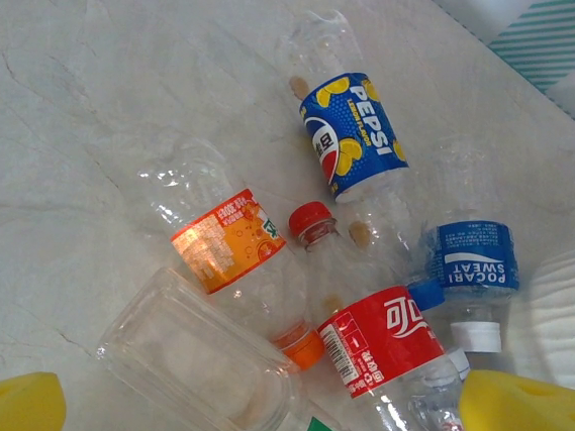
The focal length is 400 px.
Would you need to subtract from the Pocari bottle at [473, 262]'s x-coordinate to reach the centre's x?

yes

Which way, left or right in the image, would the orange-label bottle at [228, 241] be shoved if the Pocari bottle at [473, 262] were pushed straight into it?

left

